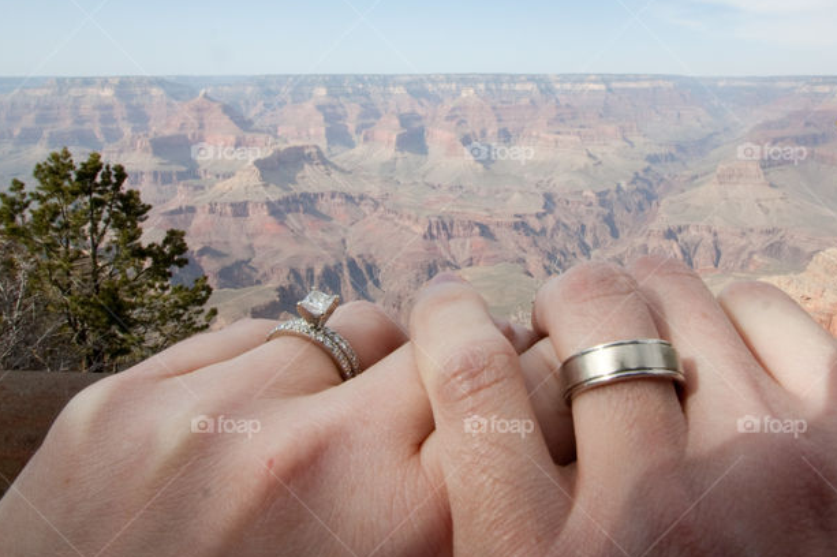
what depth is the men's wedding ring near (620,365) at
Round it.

About 13 cm.

